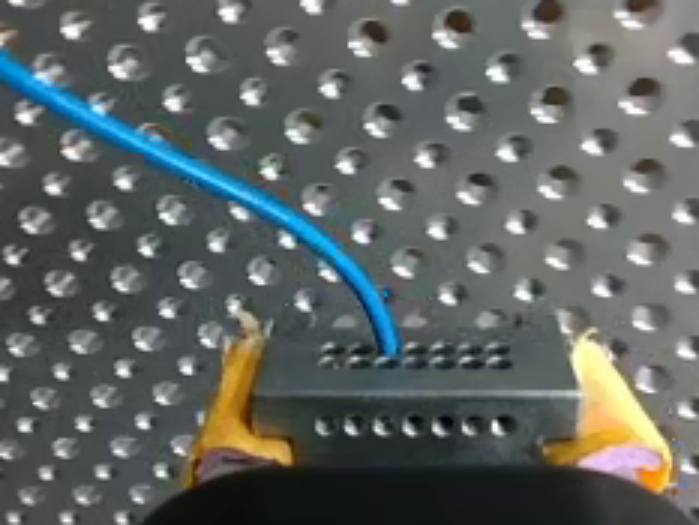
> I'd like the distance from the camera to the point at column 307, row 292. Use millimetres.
248 millimetres
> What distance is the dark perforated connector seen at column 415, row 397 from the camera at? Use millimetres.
111 millimetres
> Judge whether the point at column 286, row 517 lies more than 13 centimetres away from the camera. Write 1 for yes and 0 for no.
0
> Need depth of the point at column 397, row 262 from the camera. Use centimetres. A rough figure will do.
24 centimetres
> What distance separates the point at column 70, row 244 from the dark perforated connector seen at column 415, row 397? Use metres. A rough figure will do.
0.17 metres
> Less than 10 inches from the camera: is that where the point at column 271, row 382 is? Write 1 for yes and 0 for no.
1
